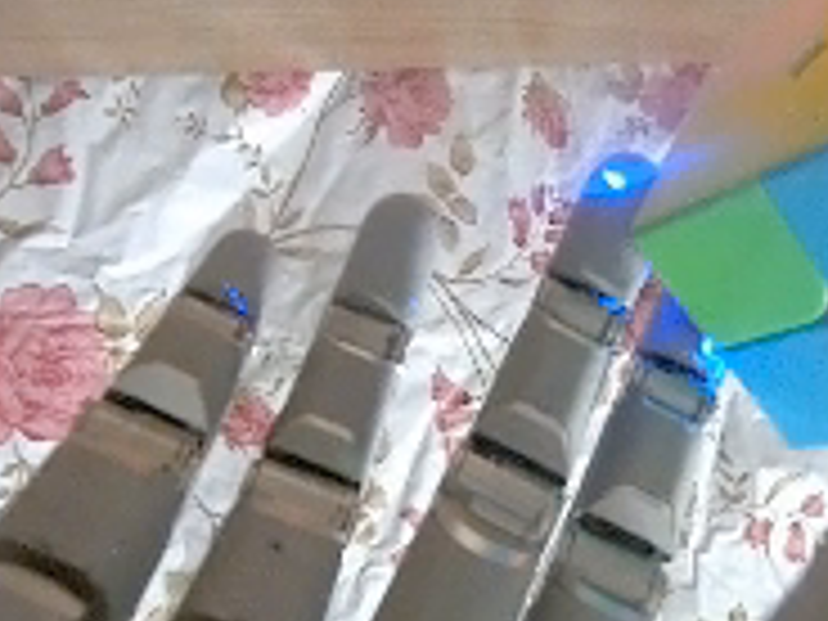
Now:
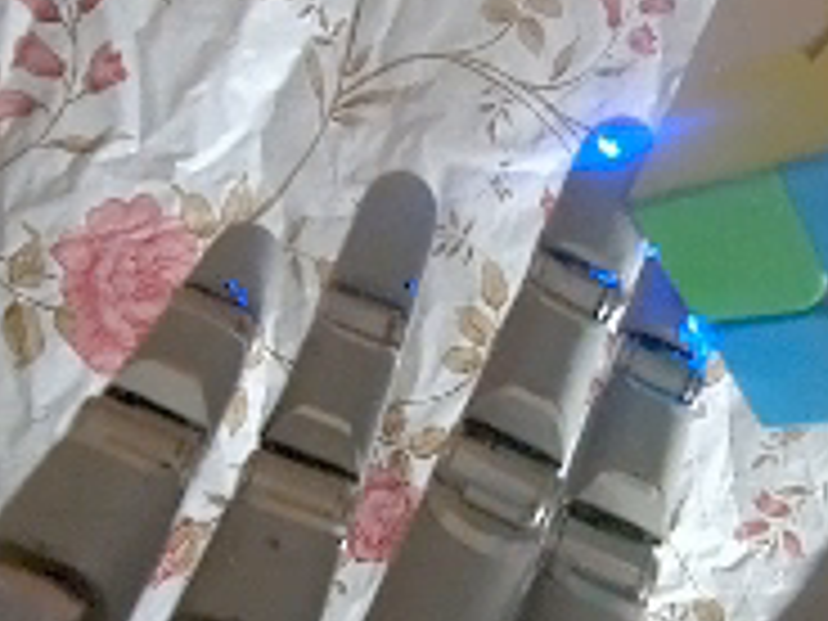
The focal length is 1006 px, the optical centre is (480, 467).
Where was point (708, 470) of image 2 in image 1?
out of view
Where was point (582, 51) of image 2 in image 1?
[489, 258]
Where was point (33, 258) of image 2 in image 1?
out of view
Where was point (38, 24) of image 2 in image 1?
out of view
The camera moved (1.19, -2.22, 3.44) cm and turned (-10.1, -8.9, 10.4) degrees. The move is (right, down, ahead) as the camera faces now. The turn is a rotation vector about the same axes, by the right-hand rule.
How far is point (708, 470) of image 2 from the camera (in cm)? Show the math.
Same point in image 1: out of view, so can't triangulate
Depth by eye: about 61.9 cm
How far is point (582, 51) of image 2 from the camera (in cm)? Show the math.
Same point in image 1: (489, 258)
Lens distortion: small, but non-square pixels can throw off triangulation
Depth by eye: about 57.0 cm
